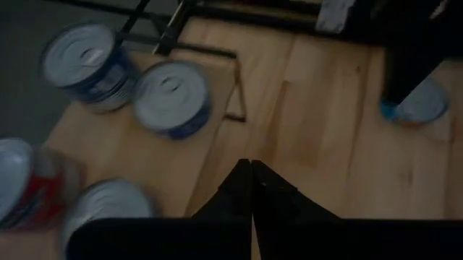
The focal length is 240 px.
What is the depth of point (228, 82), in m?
0.282
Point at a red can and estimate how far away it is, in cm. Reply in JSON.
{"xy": [40, 176], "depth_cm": 20.7}
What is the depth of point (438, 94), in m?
0.361
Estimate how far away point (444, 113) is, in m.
0.381
